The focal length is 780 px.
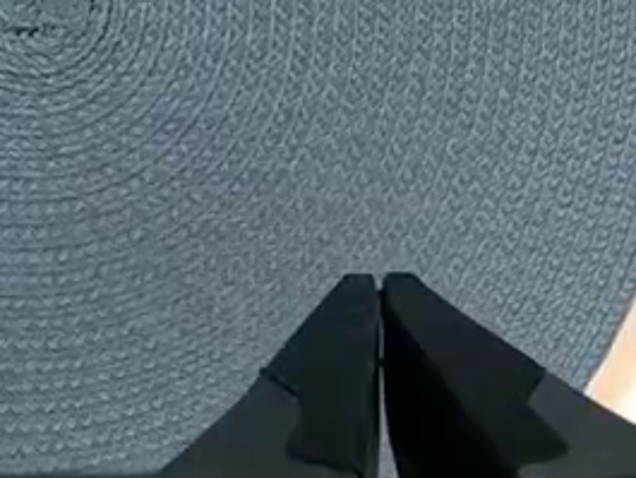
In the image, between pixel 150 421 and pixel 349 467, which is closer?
pixel 349 467

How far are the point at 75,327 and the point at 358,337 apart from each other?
12.4 cm

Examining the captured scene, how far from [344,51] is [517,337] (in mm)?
93

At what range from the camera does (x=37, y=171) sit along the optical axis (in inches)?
7.11

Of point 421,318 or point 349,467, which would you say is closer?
point 349,467

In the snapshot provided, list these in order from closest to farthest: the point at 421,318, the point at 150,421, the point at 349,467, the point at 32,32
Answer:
the point at 349,467
the point at 421,318
the point at 32,32
the point at 150,421

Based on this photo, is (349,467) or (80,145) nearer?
(349,467)

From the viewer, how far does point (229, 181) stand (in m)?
0.19

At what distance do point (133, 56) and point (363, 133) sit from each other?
60 mm

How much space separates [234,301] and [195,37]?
6.6 cm

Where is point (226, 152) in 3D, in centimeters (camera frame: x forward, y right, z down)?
(19.1, -2.3, -2.2)

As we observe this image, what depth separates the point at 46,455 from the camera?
0.634 feet

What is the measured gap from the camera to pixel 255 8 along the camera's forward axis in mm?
185

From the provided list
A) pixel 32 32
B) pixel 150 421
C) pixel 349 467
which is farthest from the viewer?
pixel 150 421

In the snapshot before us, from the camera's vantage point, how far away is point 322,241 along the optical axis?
20.1cm

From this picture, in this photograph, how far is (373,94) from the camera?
19.7cm

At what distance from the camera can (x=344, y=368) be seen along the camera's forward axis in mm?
76

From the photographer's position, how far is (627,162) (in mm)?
219

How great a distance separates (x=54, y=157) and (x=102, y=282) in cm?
3.2

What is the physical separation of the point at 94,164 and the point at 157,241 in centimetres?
2.4

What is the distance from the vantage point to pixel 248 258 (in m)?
0.20

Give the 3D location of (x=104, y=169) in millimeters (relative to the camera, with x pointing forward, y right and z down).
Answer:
(184, -51, -17)

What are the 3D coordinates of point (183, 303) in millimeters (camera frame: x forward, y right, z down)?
(195, -34, 16)
